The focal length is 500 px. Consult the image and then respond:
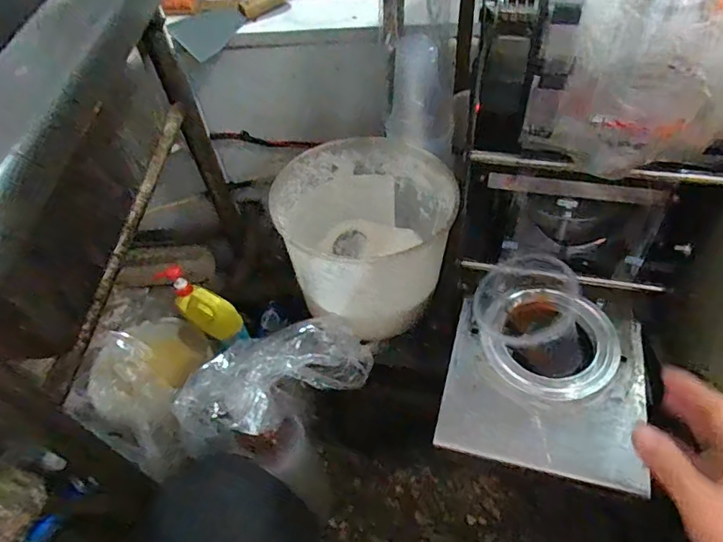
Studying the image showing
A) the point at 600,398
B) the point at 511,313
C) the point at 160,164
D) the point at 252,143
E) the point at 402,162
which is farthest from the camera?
the point at 252,143

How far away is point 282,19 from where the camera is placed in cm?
85.8

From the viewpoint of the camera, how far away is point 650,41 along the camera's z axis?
24.9 centimetres

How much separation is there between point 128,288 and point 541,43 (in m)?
0.974

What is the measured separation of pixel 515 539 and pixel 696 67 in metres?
0.849

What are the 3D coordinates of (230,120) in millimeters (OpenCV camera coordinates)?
(-242, -280, 937)

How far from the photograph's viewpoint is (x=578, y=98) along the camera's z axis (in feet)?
0.928

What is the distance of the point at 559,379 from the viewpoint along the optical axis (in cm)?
45.5

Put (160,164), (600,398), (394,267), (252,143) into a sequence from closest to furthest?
1. (600,398)
2. (394,267)
3. (160,164)
4. (252,143)

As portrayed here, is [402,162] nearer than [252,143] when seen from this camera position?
Yes

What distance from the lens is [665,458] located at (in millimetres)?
349

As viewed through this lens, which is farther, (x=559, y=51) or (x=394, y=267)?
(x=394, y=267)

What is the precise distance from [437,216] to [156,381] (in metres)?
0.559

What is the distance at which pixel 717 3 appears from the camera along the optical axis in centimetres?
23.4

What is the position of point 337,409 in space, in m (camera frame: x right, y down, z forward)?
(-0.047, 0.271, 0.975)

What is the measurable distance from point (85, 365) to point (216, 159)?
1.493 feet

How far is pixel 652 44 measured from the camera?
0.249 m

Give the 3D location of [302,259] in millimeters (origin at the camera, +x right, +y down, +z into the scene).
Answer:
(-64, -13, 548)

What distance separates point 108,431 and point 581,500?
82.4 centimetres

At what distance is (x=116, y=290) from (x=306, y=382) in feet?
2.197

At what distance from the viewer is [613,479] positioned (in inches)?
15.69

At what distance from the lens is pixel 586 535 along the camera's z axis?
0.830 metres

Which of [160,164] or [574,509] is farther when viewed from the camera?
[574,509]
